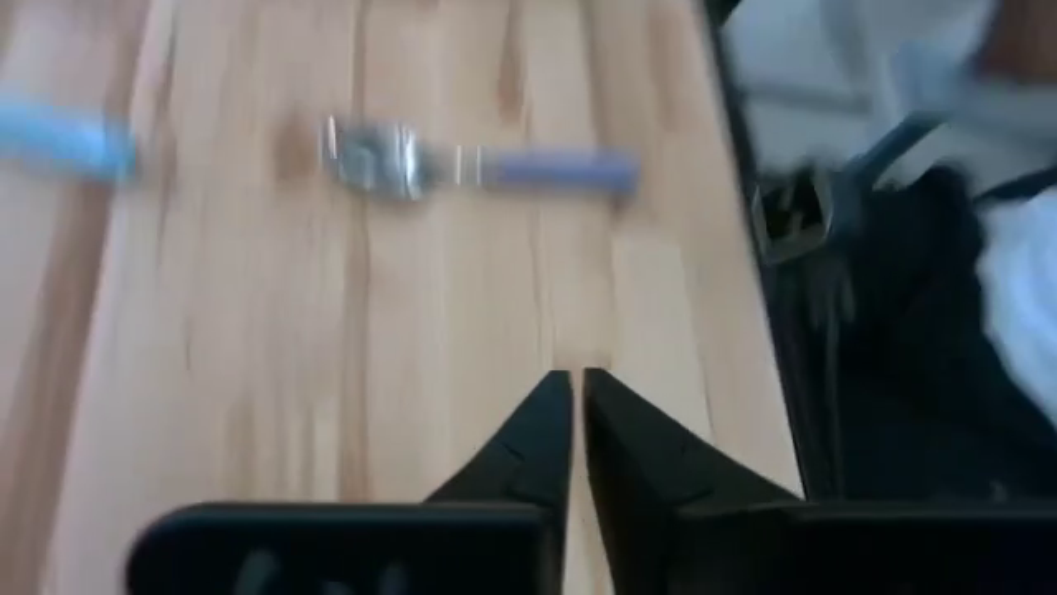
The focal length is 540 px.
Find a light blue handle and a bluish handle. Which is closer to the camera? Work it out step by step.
Light blue handle: pixel (83, 146), depth ~ 20.0 cm
Bluish handle: pixel (603, 172), depth ~ 29.1 cm
Depths: 20.0 < 29.1
Answer: light blue handle
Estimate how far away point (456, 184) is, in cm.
25.9
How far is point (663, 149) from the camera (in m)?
0.312
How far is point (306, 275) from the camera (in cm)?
22.2
